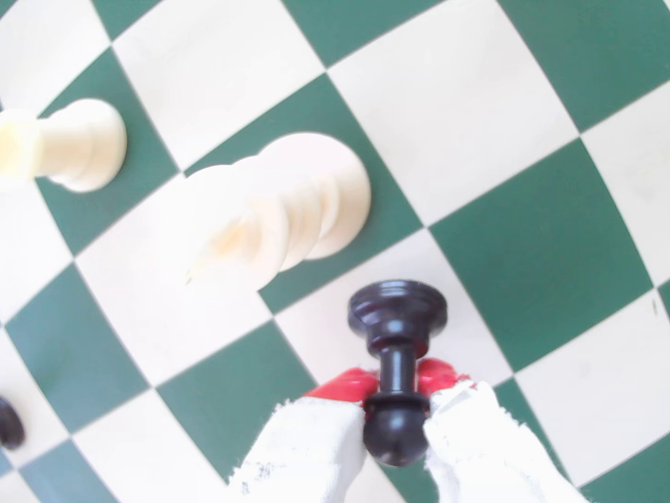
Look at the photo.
Depth check: is the spot at pixel [422, 471] in front of the spot at pixel [625, 52] from the camera's point of view?
Answer: nope
What distance is the spot at pixel [590, 457] from the camera at in cm? A rough figure will do. Leave out the unit.
Answer: 12
How far into the scene is the spot at pixel [539, 268], counting from the camera in cm? A rough figure will do. Leave out the unit.
Answer: 11
Depth reading at the spot at pixel [661, 316] in cm? A rough figure will do. Leave out the unit.
Answer: 11
Looking at this photo, what's the depth of the spot at pixel [331, 99] in cm? A rough figure will do. Leave out the unit.
Answer: 11
Could you estimate how far the spot at pixel [328, 350] is from the camera in cm? A rough figure will do. Leave out the unit.
Answer: 12
